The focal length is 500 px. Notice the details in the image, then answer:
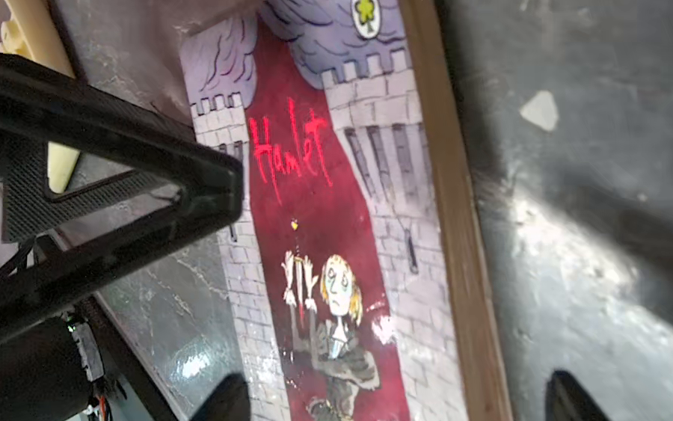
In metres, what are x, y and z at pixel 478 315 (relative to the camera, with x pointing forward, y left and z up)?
(0.134, -0.037, -0.025)

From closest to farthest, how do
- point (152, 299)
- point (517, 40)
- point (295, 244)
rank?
point (517, 40), point (295, 244), point (152, 299)

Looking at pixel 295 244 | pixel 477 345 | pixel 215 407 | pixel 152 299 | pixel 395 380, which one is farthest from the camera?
pixel 152 299

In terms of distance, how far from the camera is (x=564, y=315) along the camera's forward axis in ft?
0.41

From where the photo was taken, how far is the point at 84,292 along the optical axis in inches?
4.76

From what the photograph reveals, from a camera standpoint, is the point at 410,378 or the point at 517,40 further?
the point at 410,378

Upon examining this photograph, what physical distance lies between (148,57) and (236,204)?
5.78 inches

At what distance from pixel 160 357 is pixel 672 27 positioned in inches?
12.08

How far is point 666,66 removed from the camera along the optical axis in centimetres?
9.1

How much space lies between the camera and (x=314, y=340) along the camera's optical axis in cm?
18.9

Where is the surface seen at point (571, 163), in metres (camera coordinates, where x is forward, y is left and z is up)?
(0.111, -0.054, 0.010)

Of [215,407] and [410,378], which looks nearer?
[215,407]

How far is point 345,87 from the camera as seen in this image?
14.0cm

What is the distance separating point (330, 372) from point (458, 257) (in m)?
0.08

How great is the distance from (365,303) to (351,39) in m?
0.08

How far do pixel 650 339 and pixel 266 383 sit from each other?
15.5 centimetres

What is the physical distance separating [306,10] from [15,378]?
11.84 inches

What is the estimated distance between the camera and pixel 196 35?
0.20m

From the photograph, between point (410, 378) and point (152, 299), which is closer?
point (410, 378)

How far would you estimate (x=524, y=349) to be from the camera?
0.446 ft

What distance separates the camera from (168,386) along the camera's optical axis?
0.33m

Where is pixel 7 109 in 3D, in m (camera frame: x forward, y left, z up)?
(0.105, 0.065, 0.020)

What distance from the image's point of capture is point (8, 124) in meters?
0.11
